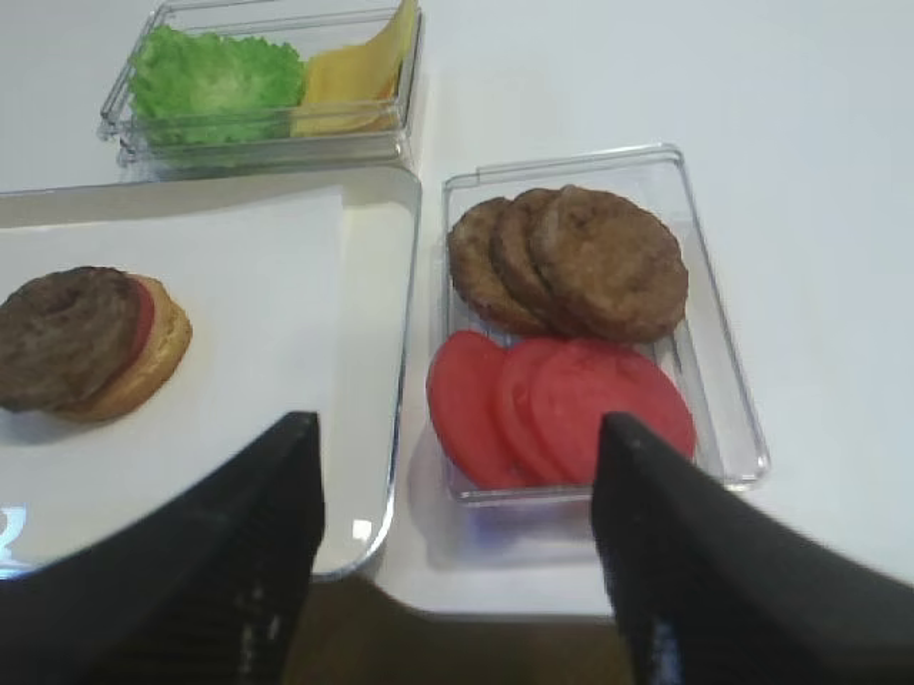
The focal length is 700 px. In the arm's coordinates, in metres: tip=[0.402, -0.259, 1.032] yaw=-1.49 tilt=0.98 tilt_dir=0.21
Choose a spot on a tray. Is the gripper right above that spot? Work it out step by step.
Tray: at (373, 358)
Where the gripper would land: (555, 667)
Error right in the image ≈ -0.089 m
Error up in the image ≈ 0.154 m
Image right, in the arm's axes = (cos(yaw), sin(yaw)) = (cos(-1.49), sin(-1.49)) = (0.081, -0.997)
Image up, in the arm's axes = (-sin(yaw), cos(yaw)) = (0.997, 0.081)
Move = error right · image right + error up · image up = -0.089 · (0.081, -0.997) + 0.154 · (0.997, 0.081) = (0.146, 0.101) m
Goal = tip + move = (0.402, -0.259) + (0.146, 0.101) = (0.548, -0.158) m
Distance to move = √(0.146² + 0.101²) = 0.178 m
Lined up (within 0.02 m)? 0.178 ≥ 0.02, so no
